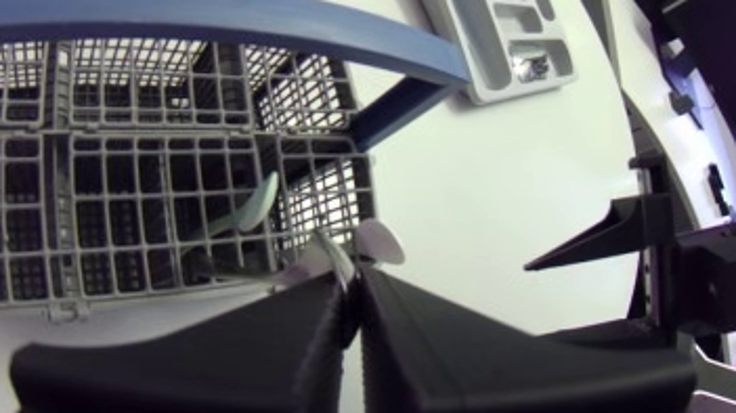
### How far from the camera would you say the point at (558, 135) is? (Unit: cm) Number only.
63.8

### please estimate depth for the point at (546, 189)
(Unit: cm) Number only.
58.5

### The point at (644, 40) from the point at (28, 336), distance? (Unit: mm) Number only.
1435

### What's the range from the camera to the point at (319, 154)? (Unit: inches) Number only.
9.6

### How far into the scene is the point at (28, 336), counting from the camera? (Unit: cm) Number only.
23.2

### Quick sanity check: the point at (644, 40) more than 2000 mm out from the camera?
nope

